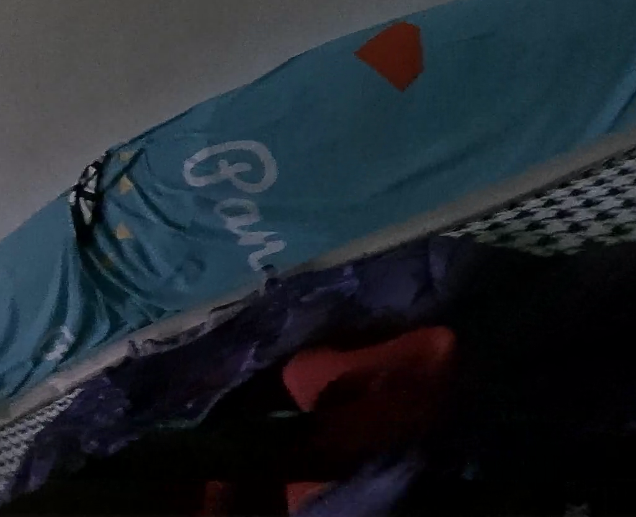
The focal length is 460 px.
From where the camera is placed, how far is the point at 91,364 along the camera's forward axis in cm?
44.1

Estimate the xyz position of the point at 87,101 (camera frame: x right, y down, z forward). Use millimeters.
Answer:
(-260, -174, 452)

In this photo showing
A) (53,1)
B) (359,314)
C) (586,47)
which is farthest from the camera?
(53,1)

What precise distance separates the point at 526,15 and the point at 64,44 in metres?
0.470

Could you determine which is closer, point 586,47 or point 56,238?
point 586,47

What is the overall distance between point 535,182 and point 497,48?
4.86 inches

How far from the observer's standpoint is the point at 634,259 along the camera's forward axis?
21.2cm

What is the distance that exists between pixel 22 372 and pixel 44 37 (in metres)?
0.384

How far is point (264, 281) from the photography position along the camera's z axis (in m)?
0.402

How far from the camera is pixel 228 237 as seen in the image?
1.345ft

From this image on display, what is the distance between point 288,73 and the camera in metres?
0.385

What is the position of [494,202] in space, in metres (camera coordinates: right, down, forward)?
(0.140, -0.047, 0.352)

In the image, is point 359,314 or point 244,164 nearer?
point 359,314

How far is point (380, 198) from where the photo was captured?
38.7 cm

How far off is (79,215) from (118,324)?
114 millimetres

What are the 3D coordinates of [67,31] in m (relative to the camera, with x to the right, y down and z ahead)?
(-0.284, -0.248, 0.415)

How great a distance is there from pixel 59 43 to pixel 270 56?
245 millimetres

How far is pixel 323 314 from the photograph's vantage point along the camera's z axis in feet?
1.029

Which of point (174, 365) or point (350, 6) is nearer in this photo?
point (174, 365)

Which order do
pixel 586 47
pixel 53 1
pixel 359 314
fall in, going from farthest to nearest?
pixel 53 1, pixel 586 47, pixel 359 314

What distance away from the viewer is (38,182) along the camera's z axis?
489mm

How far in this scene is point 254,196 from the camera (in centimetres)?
39.8

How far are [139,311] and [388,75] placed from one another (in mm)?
315
